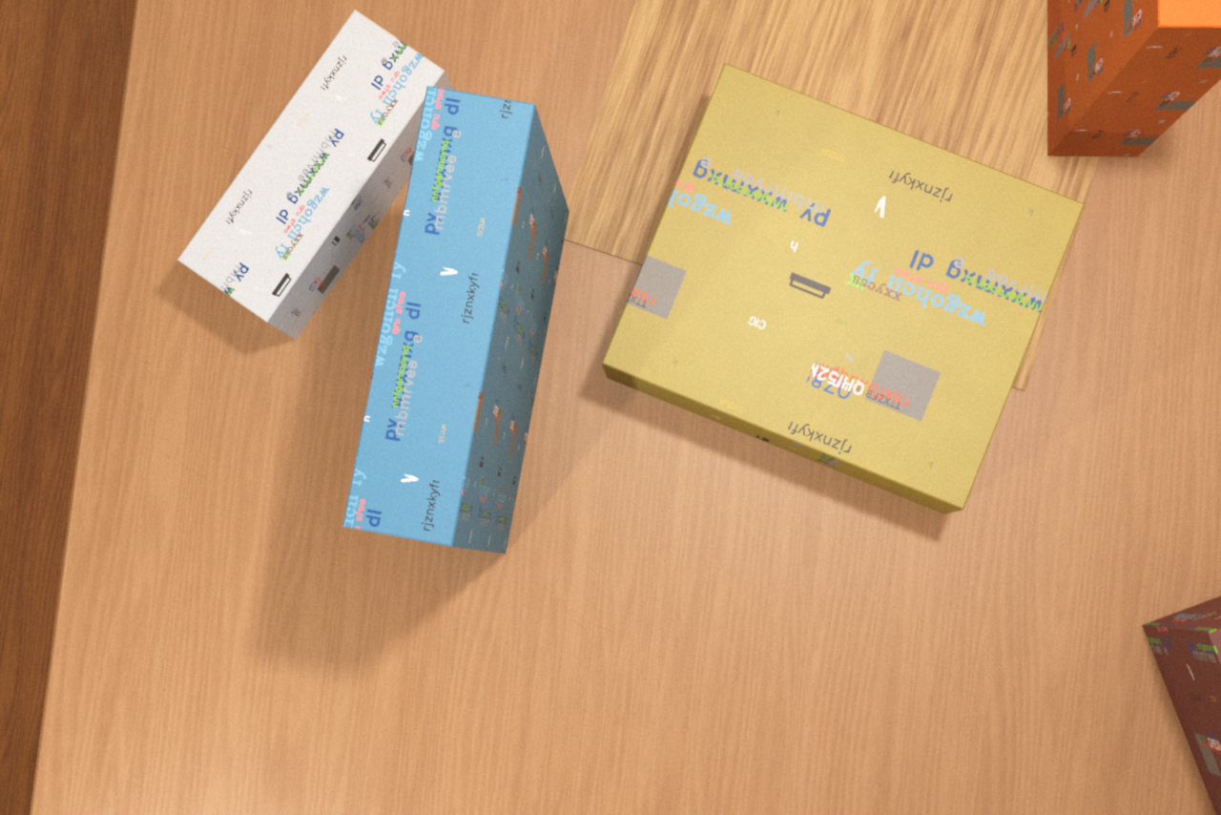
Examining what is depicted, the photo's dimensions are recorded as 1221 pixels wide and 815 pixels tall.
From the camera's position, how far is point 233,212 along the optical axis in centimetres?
117.4

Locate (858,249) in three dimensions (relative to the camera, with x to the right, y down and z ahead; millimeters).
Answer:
(139, -88, 1160)

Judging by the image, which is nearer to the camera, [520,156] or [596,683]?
[520,156]

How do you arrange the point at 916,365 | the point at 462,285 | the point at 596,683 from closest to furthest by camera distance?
1. the point at 462,285
2. the point at 916,365
3. the point at 596,683

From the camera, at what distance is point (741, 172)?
116.6cm

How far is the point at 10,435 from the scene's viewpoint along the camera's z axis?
2114 millimetres

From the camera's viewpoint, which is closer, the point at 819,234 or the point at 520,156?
the point at 520,156

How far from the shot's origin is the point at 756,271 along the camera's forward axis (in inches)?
45.71

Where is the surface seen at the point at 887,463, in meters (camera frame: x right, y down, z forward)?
(0.153, 0.031, 1.150)

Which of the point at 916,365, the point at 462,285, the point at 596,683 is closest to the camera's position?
the point at 462,285

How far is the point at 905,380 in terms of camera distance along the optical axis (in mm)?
1153

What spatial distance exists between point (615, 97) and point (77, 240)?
1028mm

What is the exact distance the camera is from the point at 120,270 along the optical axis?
126.4cm

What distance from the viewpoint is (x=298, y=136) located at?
1176 mm

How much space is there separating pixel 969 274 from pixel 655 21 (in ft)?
0.846

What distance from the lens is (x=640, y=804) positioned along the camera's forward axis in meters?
1.226

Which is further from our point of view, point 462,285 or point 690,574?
point 690,574

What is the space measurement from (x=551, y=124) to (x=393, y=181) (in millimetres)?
105

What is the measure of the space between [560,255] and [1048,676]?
0.382m

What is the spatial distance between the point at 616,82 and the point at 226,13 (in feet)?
0.800

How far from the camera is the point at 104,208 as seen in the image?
2.130 m

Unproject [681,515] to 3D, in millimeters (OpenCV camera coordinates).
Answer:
(42, 65, 1240)

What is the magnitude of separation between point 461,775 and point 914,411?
0.345 m
